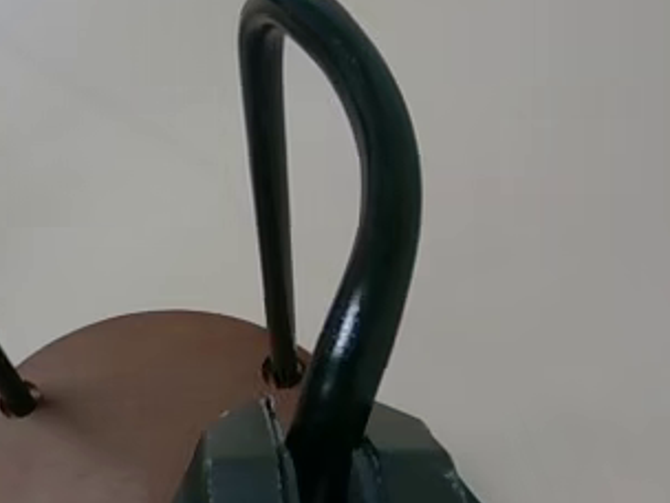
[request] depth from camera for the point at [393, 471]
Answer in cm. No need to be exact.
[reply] Approx. 7 centimeters
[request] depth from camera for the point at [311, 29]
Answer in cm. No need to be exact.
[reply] Approx. 9 centimeters
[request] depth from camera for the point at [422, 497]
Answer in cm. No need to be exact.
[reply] Approx. 7 centimeters
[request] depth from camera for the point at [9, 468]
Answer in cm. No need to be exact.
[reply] Approx. 14 centimeters
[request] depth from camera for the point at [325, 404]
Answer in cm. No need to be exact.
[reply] Approx. 8 centimeters
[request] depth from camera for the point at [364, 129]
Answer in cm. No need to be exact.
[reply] Approx. 8 centimeters
